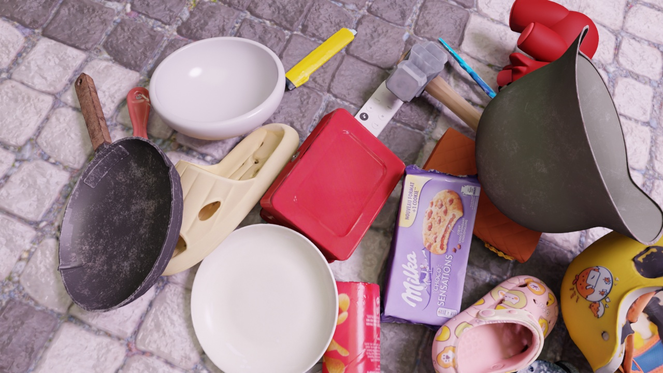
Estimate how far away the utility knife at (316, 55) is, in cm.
72.1
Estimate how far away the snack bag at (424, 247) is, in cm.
58.9
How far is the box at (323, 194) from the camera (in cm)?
60.0
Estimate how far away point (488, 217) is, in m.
0.62
